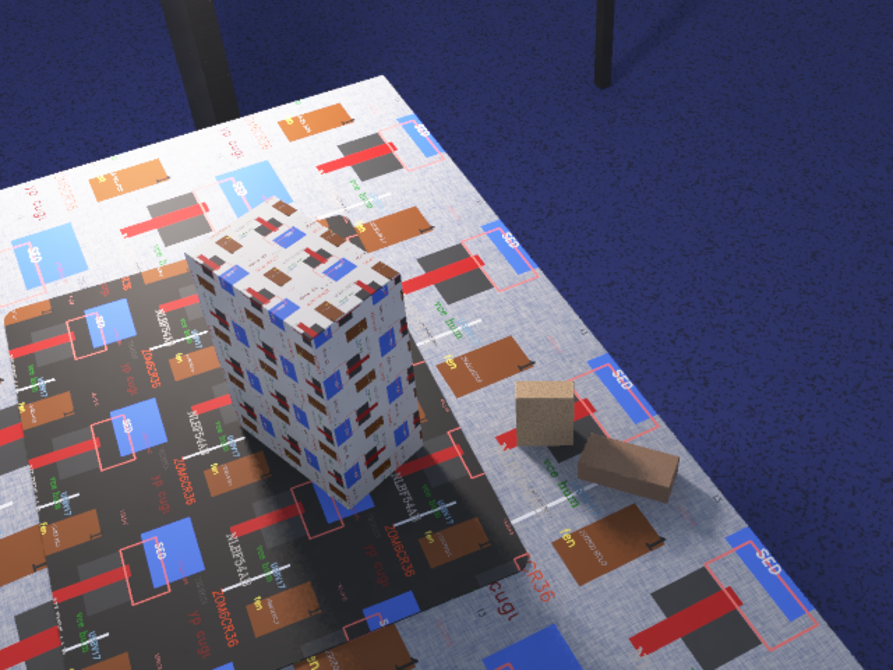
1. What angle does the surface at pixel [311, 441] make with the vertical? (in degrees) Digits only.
0
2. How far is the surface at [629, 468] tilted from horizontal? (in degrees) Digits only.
1
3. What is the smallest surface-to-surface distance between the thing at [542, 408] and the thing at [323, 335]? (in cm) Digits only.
9.7
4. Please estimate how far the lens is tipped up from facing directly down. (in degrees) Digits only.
44
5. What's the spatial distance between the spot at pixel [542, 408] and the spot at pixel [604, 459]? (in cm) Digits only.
8.1
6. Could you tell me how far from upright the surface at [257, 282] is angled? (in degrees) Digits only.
90
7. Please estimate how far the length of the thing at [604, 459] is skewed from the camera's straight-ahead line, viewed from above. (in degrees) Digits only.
63
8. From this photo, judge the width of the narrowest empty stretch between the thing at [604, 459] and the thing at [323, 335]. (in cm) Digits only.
16.4
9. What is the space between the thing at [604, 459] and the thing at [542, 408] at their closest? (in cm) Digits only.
1.7
